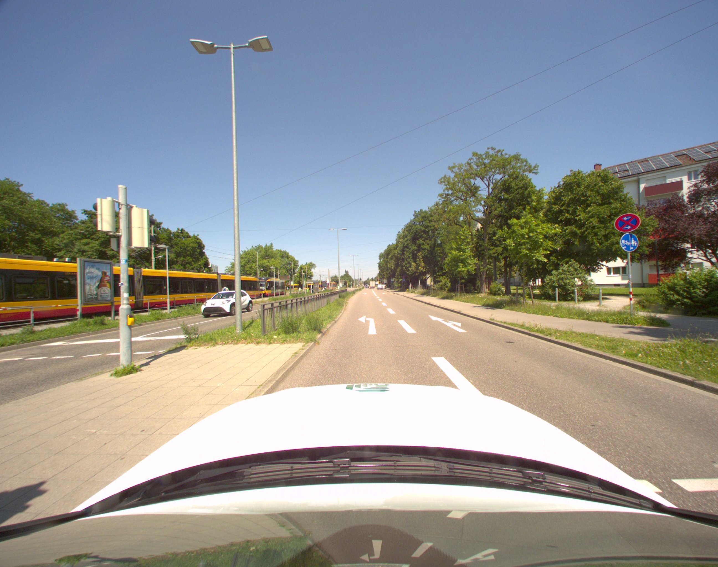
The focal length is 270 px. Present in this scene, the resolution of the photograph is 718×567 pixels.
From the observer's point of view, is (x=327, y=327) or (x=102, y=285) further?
(x=102, y=285)

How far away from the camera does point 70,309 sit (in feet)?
51.4

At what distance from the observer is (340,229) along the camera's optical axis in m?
34.3

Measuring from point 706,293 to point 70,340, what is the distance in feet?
75.0

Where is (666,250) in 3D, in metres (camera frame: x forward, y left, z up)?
(23.01, -25.95, 2.63)

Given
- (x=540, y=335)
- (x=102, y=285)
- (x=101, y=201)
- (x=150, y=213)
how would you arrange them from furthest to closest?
(x=102, y=285)
(x=540, y=335)
(x=150, y=213)
(x=101, y=201)

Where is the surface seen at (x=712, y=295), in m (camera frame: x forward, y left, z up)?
(9.26, -12.01, -0.47)

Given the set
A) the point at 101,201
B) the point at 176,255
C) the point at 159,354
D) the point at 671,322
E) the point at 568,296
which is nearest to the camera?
the point at 101,201

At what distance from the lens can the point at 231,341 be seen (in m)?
7.10

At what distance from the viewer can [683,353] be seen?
15.4ft

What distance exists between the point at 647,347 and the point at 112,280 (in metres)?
18.9

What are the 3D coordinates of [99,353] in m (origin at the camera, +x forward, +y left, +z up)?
(7.18, 7.08, -1.89)

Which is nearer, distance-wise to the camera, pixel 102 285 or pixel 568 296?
pixel 102 285

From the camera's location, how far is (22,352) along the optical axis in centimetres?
791

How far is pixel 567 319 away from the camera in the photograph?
9957mm

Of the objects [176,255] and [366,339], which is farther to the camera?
[176,255]

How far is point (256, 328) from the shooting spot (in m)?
8.88

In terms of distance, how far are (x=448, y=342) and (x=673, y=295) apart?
9906 millimetres

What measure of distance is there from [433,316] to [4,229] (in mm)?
74822

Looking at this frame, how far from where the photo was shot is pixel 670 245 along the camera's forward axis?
23.5 m

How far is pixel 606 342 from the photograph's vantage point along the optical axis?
6186mm

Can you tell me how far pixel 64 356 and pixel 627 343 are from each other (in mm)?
13687

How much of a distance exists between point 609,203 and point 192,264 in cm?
6664
